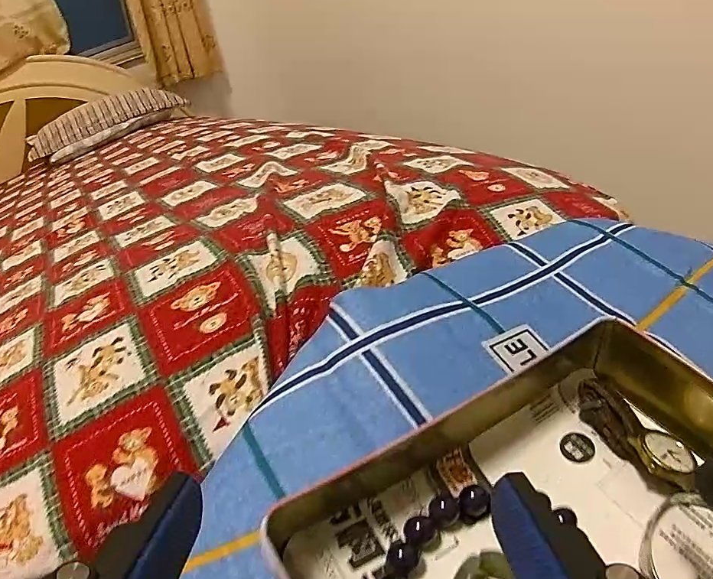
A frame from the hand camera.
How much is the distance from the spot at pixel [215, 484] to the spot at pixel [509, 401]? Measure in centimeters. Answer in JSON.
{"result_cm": 14.8}
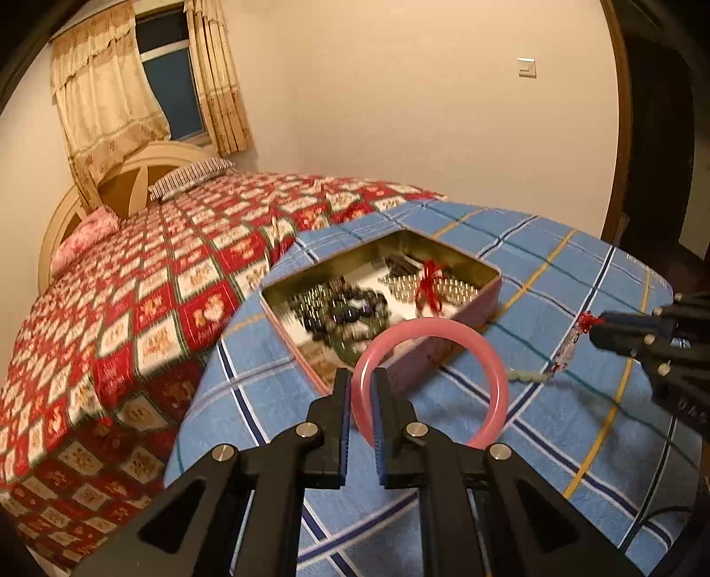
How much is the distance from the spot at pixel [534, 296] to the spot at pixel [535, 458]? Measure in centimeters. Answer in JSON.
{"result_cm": 18.9}
